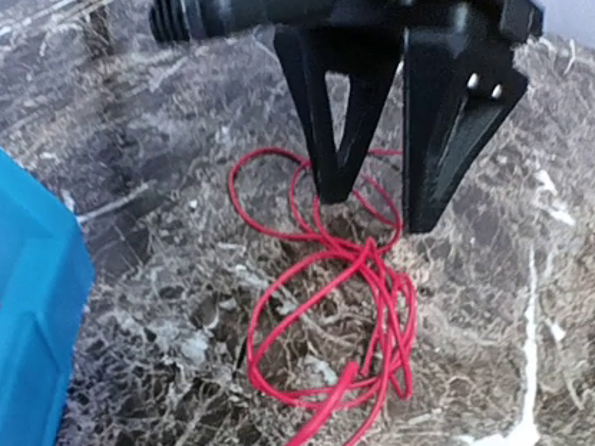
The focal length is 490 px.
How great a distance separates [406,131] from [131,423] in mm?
143

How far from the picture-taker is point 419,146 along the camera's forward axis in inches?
6.68

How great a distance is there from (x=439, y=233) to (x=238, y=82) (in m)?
0.16

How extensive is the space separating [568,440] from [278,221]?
0.16 meters

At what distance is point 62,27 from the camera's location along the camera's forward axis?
0.36m

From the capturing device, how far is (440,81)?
153mm

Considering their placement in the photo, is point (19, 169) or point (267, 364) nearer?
point (19, 169)

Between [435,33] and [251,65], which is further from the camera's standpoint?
[251,65]

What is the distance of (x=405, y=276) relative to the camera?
21.3 centimetres

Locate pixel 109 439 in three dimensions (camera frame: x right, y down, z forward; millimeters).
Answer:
(-64, 77, 153)

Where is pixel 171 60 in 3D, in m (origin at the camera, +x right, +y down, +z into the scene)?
(-0.087, -0.114, 0.325)

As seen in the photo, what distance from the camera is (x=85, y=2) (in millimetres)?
404

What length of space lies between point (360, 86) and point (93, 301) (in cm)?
15.5

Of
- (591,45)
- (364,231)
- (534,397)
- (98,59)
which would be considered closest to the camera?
(534,397)

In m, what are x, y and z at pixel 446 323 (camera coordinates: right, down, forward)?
(0.063, 0.042, 0.198)

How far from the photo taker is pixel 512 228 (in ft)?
0.78

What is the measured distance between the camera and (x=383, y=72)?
22.1cm

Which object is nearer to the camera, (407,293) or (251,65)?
(407,293)

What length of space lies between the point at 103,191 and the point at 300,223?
0.328ft

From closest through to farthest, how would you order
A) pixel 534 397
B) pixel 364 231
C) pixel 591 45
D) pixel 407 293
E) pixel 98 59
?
pixel 534 397, pixel 407 293, pixel 364 231, pixel 98 59, pixel 591 45

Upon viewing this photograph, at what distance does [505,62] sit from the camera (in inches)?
6.50

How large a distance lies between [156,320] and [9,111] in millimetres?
196

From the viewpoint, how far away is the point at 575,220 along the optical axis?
246 mm
